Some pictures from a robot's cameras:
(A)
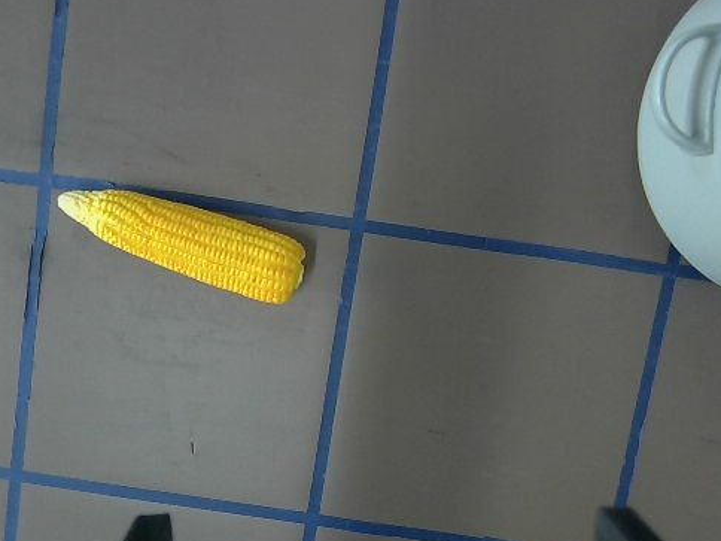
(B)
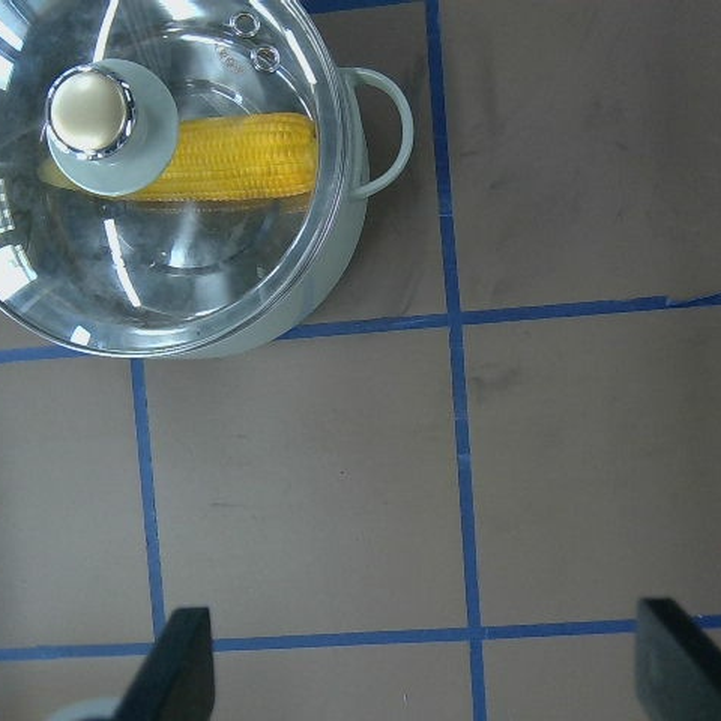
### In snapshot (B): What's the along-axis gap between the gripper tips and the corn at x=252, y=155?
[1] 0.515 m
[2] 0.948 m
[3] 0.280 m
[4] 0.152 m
3

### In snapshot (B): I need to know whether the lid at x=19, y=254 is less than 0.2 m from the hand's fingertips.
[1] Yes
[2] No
2

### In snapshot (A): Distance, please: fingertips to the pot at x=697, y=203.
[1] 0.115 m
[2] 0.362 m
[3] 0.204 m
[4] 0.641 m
2

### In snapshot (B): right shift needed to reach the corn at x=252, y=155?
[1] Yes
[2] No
2

